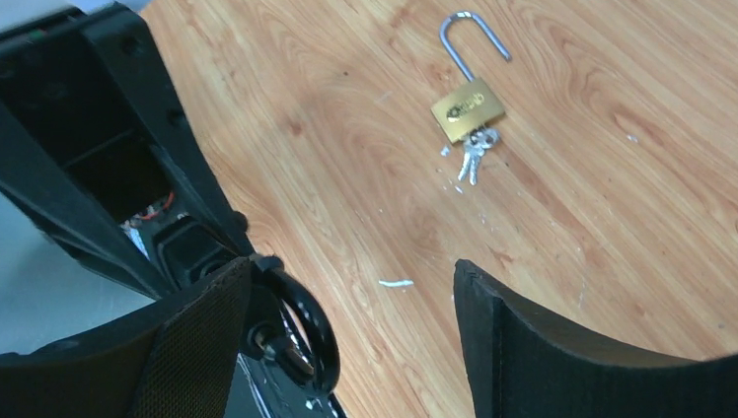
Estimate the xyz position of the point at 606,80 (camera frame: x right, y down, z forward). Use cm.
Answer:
(21.3, -11.5, 37.8)

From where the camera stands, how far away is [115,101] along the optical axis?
7.24 inches

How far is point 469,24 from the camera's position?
437 mm

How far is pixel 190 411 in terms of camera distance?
0.315ft

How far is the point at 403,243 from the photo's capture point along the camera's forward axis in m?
0.411

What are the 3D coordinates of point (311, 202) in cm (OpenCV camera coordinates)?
(-6.2, -0.7, 45.6)

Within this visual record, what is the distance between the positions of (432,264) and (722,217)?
0.758 ft

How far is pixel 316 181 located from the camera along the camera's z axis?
0.459 metres

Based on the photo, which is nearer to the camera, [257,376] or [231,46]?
[257,376]

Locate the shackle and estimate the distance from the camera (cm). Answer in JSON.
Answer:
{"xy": [466, 16], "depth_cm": 43.8}

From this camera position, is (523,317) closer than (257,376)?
Yes

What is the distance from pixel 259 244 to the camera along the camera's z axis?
46.7 centimetres

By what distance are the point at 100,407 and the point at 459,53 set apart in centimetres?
43.6

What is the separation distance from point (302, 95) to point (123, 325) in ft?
1.425

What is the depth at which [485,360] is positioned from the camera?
105 millimetres

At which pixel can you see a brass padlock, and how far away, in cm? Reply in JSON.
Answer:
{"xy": [467, 107], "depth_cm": 40.1}

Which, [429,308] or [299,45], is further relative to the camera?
[299,45]

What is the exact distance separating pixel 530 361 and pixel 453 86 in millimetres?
386

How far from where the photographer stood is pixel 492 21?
42.8 centimetres
